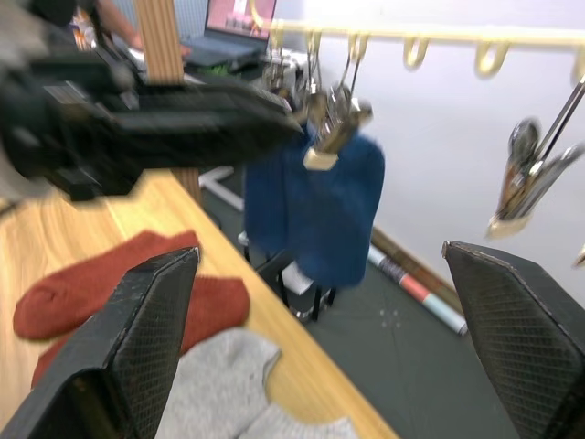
If I drew a straight line from the surface at (28, 342) to the surface at (267, 405), how long would it be? No need to be exact.
Answer: ~22 centimeters.
Tell me how far into the scene the surface at (435, 294) sits, measured from the camera. No need to be exact.
Answer: ~121 centimeters.
Looking from the camera, how much further away is the surface at (69, 32) than the surface at (557, 352)? No need to be exact.
Answer: ~9 centimeters.
Range to the surface at (146, 37)? No need to be exact.
Answer: ~45 centimeters.
How much distance lies between the surface at (69, 32) and the surface at (435, 294), point to point? No need to be exact.
Answer: ~125 centimeters.
